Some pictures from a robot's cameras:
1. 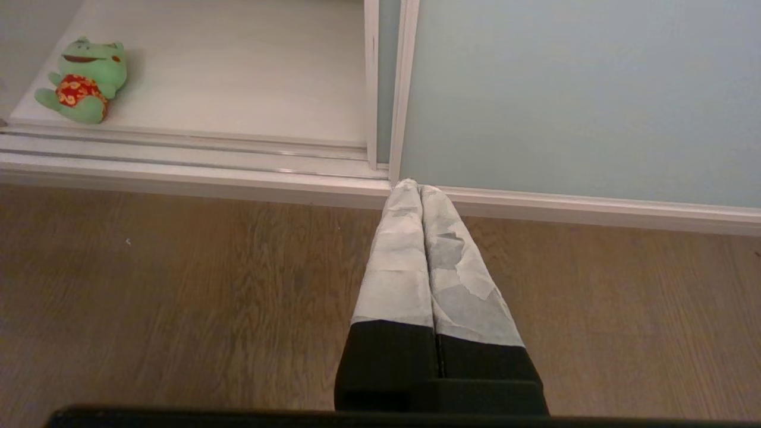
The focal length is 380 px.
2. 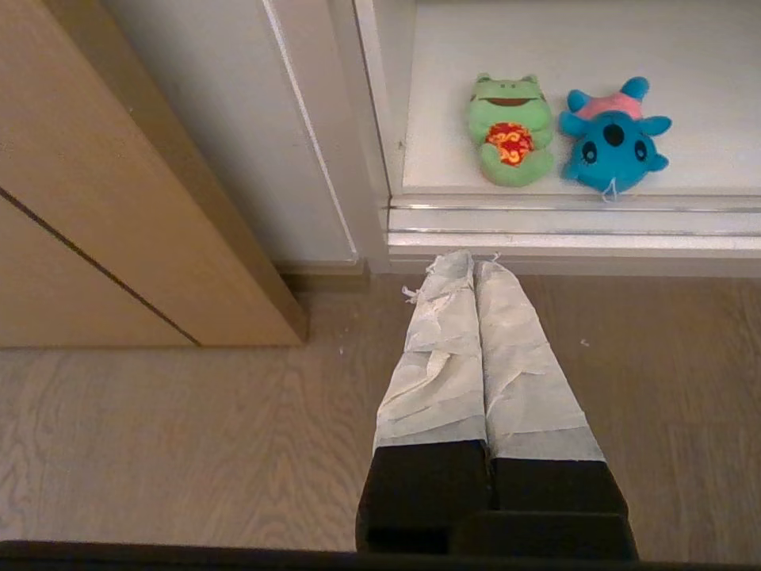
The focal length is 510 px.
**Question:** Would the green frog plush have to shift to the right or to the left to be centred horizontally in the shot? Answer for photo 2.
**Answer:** left

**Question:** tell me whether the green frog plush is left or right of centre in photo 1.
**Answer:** left

